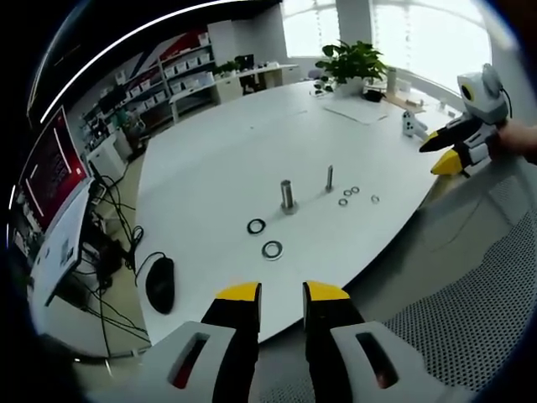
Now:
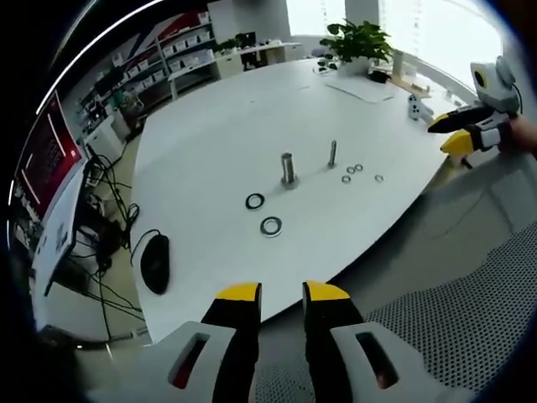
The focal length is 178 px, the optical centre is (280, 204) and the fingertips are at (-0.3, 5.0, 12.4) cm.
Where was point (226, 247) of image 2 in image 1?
[229, 270]
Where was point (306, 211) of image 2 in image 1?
[305, 234]
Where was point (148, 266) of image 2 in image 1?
[153, 287]
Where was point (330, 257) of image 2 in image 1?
[329, 277]
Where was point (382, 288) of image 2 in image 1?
[382, 304]
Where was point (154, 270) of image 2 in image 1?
[160, 291]
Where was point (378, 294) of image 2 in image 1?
[378, 310]
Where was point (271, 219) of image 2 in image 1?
[272, 243]
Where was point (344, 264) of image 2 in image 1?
[343, 283]
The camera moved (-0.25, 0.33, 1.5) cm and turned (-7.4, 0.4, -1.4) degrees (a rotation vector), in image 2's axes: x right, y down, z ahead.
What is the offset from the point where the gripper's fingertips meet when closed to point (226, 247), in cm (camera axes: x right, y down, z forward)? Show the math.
Same point in image 1: (229, 270)
Lens distortion: small
Corrected for the turn = (229, 270) rotated by (7.4, -0.4, 1.4) degrees = (228, 244)
Shift in y = 244 − 247 = -3 px, too small to triangulate
Depth ≈ 27.2 cm
Right of the camera ≈ -8.7 cm
Down from the camera ≈ 6.9 cm
From the fingertips = (right, down, depth) − fingertips = (-8.7, 6.9, 27.2) − (-0.3, 5.0, 12.4) = (-8.4, 1.9, 14.8) cm
Between the fingers? no
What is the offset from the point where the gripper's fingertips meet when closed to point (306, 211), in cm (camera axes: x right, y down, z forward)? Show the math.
Same point in image 1: (305, 234)
Lens distortion: small
Corrected for the turn = (305, 234) rotated by (7.4, -0.4, 1.4) degrees = (303, 211)
Shift in x = 303 − 306 = -3 px, too small to triangulate
Depth ≈ 29.3 cm
Right of the camera = (x − centre x) × depth ÷ focal length = (306 − 280) × 29.3 ÷ 178 = 4.3 cm
Down from the camera = (y − centre y) × depth ÷ focal length = (211 − 204) × 29.3 ÷ 178 = 1.2 cm
From the fingertips = (right, down, depth) − fingertips = (4.3, 1.2, 29.3) − (-0.3, 5.0, 12.4) = (4.6, -3.8, 16.9) cm
Between the fingers? no
